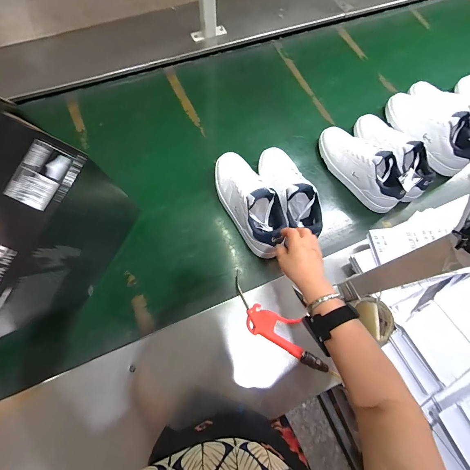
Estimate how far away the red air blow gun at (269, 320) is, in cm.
55.7
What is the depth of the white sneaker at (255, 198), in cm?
62.0
